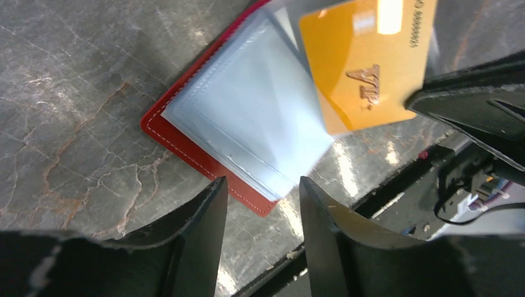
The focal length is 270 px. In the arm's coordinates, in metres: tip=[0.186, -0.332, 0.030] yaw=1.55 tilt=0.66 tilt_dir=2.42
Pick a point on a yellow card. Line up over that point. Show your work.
Yellow card: at (367, 35)
Going straight down, the gripper lands at: (253, 172)
Error right in the image: about 0.037 m
Error up in the image: about 0.076 m
Image right, in the arm's axes = (cos(yaw), sin(yaw)) = (cos(1.55), sin(1.55)) = (0.021, 1.000)
Image up, in the arm's axes = (-sin(yaw), cos(yaw)) = (-1.000, 0.021)
Move = error right * image right + error up * image up = 0.037 * (0.021, 1.000) + 0.076 * (-1.000, 0.021) = (-0.075, 0.039) m
New position = tip + move = (0.186, -0.332) + (-0.075, 0.039) = (0.111, -0.293) m
Length of the move = sqrt((-0.075)^2 + 0.039^2) = 0.085 m
Already lined up (within 0.02 m)? 0.085 >= 0.02, so no
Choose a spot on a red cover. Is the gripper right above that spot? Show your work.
Red cover: at (157, 127)
Going straight down, the gripper lands at: (253, 172)
Error right in the image: about -0.049 m
Error up in the image: about 0.034 m
Image right, in the arm's axes = (cos(yaw), sin(yaw)) = (cos(1.55), sin(1.55)) = (0.021, 1.000)
Image up, in the arm's axes = (-sin(yaw), cos(yaw)) = (-1.000, 0.021)
Move = error right * image right + error up * image up = -0.049 * (0.021, 1.000) + 0.034 * (-1.000, 0.021) = (-0.035, -0.048) m
New position = tip + move = (0.186, -0.332) + (-0.035, -0.048) = (0.151, -0.380) m
Length of the move = sqrt((-0.035)^2 + (-0.048)^2) = 0.059 m
Lined up (within 0.02 m)? 0.059 >= 0.02, so no
